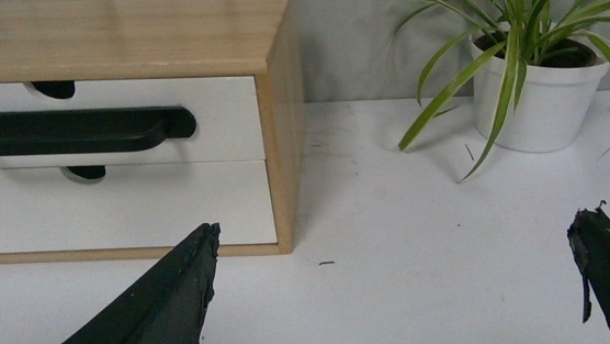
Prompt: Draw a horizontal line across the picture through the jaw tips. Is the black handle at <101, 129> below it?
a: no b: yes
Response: a

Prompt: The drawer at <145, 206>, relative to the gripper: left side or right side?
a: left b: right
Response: a

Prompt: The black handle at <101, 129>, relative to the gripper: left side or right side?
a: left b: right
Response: a

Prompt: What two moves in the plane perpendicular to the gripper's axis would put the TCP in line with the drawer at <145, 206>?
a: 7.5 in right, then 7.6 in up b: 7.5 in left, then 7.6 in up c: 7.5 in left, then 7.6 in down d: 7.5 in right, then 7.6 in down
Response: c

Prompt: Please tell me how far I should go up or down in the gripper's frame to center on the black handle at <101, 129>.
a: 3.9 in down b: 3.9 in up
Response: a

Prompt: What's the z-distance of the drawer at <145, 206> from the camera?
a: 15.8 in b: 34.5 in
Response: a

